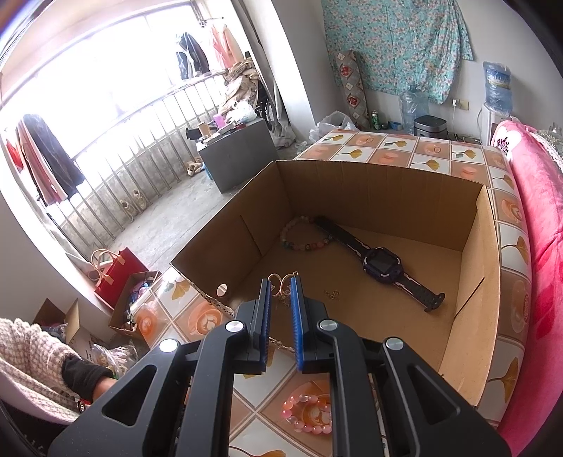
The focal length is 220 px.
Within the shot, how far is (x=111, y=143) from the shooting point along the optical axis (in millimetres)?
1654

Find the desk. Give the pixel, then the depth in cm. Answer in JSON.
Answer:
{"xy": [197, 327], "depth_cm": 28.7}

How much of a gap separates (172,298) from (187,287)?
0.037 metres

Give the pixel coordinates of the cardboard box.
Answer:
(472, 246)

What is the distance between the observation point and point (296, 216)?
15.12 inches

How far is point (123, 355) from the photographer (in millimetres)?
708

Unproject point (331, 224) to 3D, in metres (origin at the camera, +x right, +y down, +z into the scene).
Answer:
(0.081, -0.012, 0.332)

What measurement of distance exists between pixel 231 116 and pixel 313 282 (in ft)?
6.014

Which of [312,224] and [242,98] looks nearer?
[312,224]

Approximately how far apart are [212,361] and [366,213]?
28.4cm

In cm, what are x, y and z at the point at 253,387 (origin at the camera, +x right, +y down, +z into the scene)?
(-3.1, 18.2, 20.5)

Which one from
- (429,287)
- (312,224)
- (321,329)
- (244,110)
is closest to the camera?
(321,329)

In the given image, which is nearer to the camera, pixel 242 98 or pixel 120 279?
pixel 120 279

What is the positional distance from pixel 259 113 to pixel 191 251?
205.6 cm

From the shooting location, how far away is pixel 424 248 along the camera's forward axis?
25.3 cm

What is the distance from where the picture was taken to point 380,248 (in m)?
0.266

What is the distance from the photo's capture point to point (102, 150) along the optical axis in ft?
5.288

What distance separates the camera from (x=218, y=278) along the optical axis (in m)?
0.290

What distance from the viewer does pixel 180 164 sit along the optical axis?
90.69 inches
